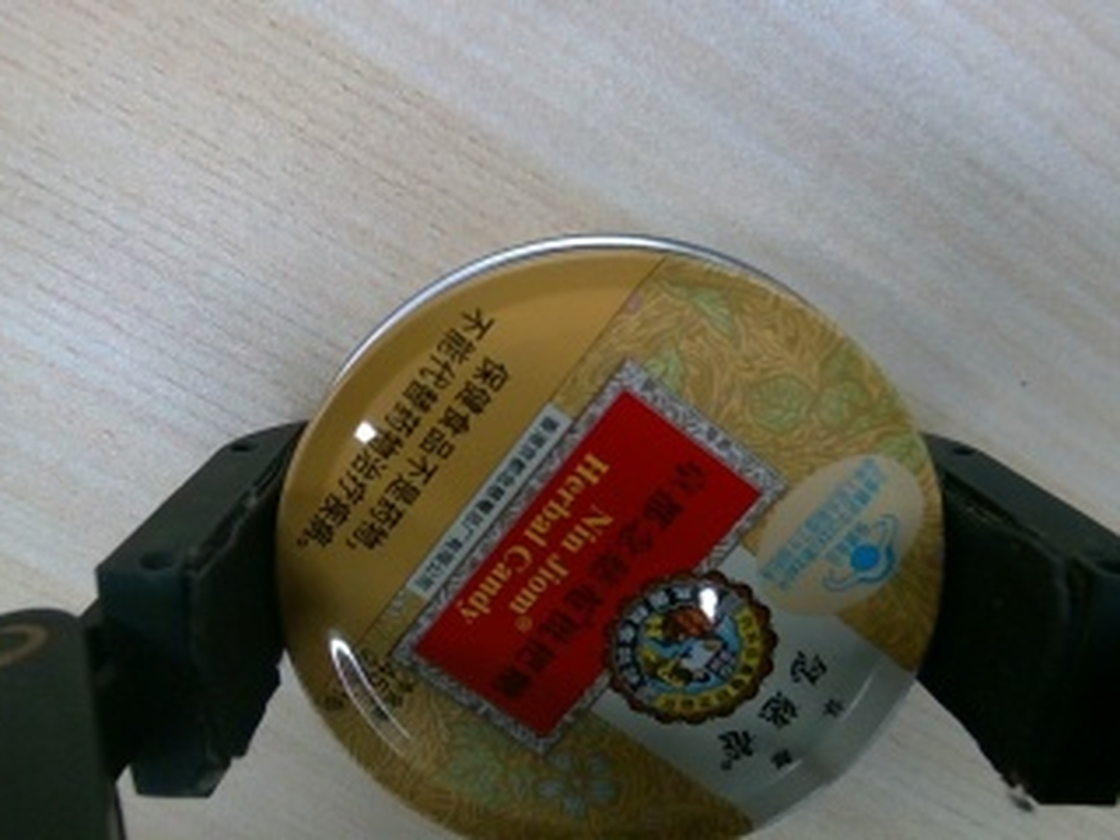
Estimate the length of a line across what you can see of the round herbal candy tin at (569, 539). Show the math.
Actual size ≈ 6.1 cm
Opposite edges: (278, 539), (939, 539)
Size in pixels = 939 − 278 = 661 px
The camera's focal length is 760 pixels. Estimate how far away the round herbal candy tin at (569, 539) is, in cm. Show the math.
Distance = focal length × actual size ÷ size in pixels = 760 × 6.1 ÷ 661 = 7.0 cm
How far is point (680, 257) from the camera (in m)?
0.06
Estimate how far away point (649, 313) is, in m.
0.06
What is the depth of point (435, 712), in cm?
7.2
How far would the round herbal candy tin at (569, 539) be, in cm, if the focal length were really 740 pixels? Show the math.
Distance = focal length × actual size ÷ size in pixels = 740 × 6.1 ÷ 661 = 6.8 cm
